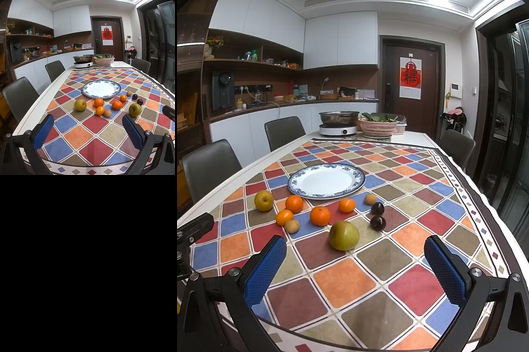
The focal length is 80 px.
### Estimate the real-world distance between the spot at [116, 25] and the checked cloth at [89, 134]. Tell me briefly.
My estimate is 289.6cm.

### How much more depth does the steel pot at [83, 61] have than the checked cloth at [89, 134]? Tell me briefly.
About 75.0cm further away.

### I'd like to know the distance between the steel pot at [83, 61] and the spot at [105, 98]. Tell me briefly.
Roughly 72.0cm.

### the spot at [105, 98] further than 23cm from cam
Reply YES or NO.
YES

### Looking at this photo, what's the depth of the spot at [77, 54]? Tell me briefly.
It's about 203.5cm away.

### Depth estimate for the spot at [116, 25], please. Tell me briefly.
197.7cm or so.

